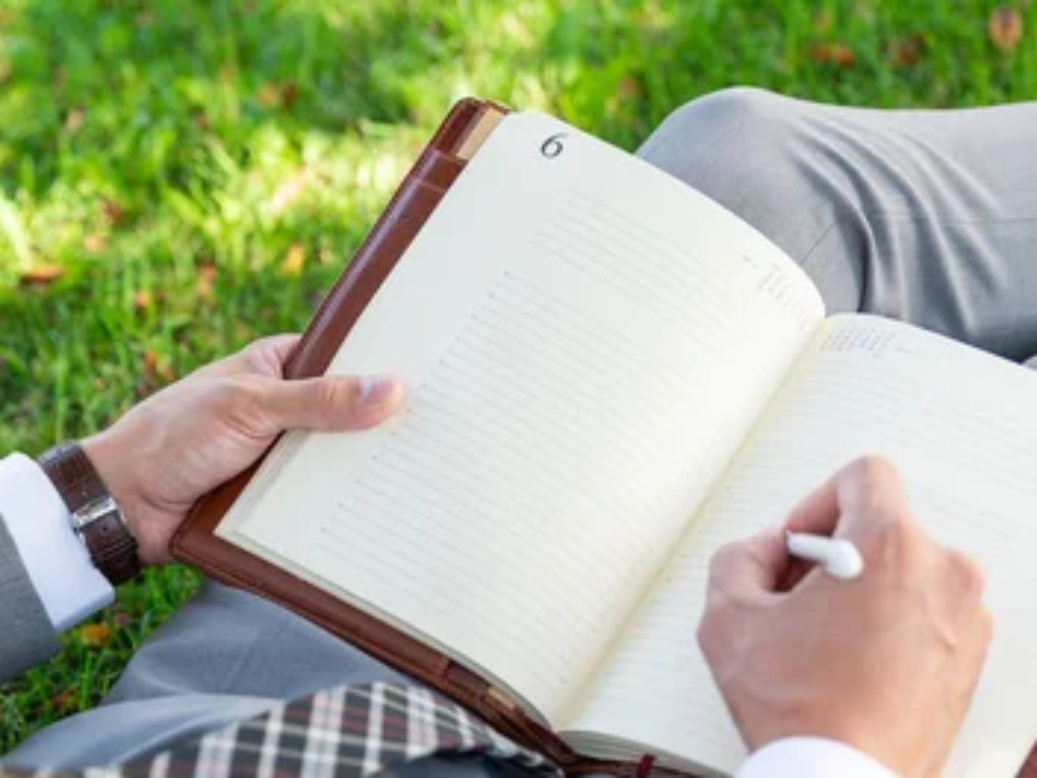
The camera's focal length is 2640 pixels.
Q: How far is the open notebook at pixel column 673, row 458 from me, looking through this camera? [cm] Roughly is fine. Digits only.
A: 94
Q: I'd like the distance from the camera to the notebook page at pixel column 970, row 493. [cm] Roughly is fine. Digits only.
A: 90
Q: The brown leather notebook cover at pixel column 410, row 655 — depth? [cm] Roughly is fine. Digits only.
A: 92
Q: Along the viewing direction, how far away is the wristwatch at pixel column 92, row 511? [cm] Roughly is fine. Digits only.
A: 99
